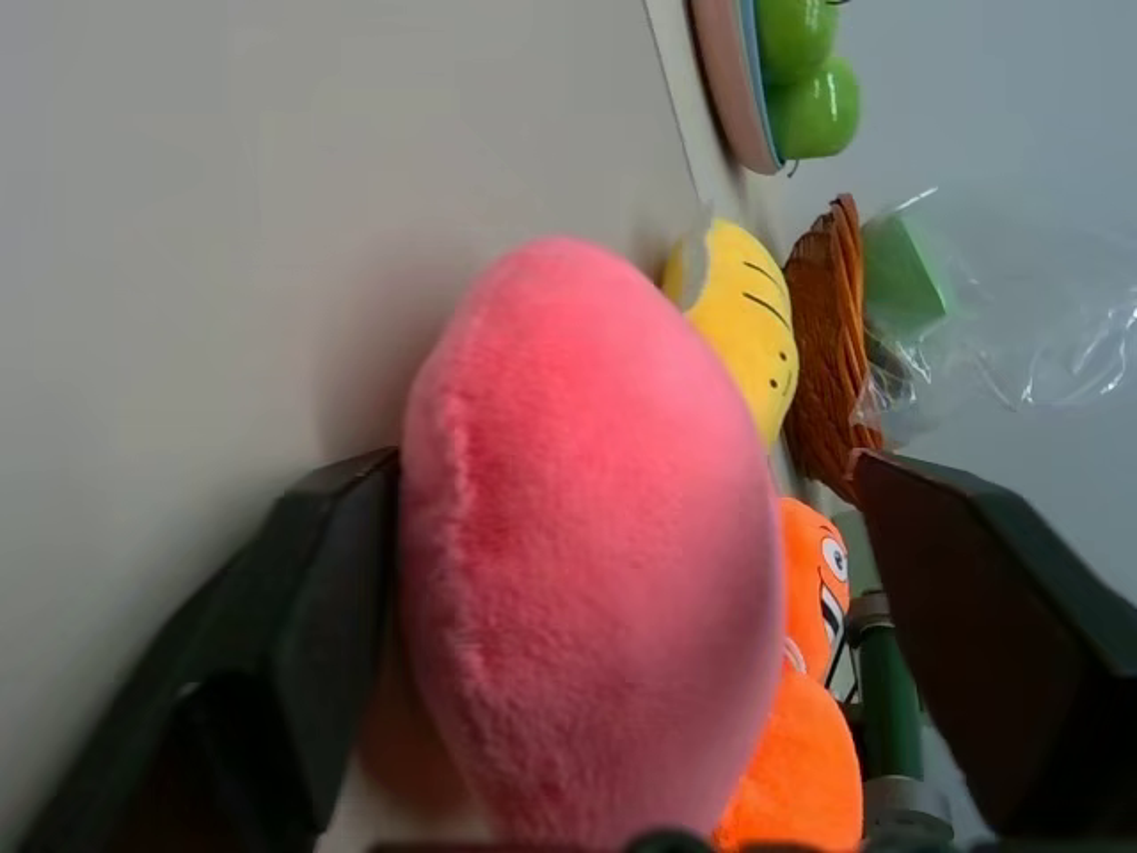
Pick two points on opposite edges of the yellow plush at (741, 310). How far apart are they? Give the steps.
Physical size ≈ 6.4 cm
Opposite edges: (693, 236), (794, 389)
Size in pixels = √((794 - 693)² + (389 - 236)²) = 183 px
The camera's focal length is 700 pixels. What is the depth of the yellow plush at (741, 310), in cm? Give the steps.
Distance = focal length · physical size / size in pixels = 700 · 6.4 / 183 = 24.5 cm
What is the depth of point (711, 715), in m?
0.087
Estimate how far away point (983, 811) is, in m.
0.073
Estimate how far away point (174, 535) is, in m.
0.075
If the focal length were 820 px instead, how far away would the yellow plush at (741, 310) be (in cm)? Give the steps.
Distance = focal length · physical size / size in pixels = 820 · 6.4 / 183 = 28.7 cm
